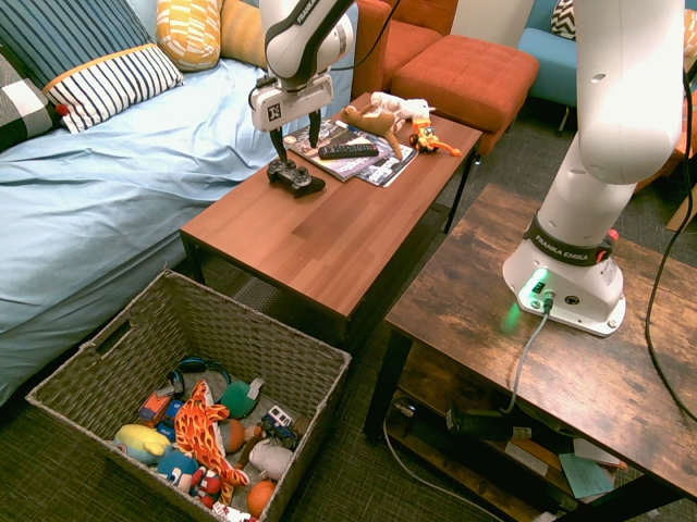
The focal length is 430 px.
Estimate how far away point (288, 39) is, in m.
0.673
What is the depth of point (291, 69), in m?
0.698
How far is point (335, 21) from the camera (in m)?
0.633
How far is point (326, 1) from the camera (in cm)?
61.7
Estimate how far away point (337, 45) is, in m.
0.736
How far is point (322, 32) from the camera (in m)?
0.647
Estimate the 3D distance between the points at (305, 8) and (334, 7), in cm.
4.9
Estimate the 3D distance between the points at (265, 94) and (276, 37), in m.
0.165
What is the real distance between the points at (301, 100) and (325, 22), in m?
0.273
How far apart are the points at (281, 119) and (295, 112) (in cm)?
3.8
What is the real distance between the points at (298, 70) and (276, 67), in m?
0.042
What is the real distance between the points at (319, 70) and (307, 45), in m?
0.066
